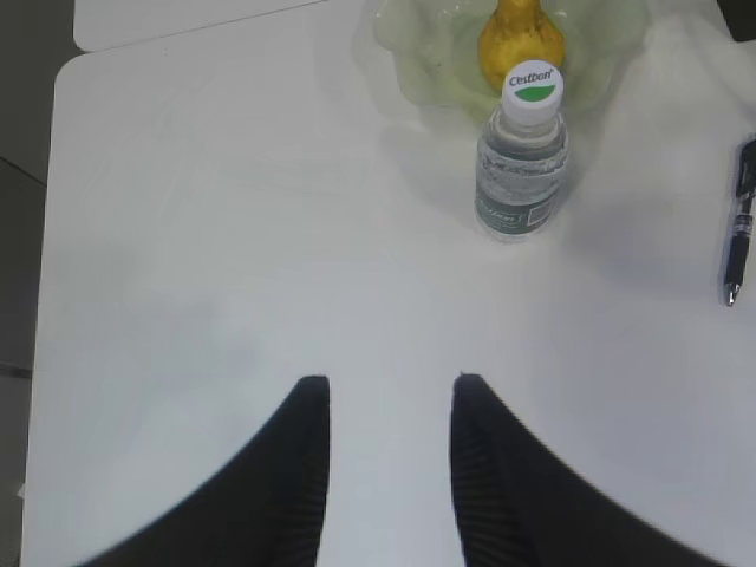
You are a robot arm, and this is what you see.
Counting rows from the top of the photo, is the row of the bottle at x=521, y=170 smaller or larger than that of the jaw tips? smaller
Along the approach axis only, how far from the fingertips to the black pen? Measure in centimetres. 34.1cm
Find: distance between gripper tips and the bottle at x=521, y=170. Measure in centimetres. 27.1cm
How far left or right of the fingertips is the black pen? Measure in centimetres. 27.7cm right
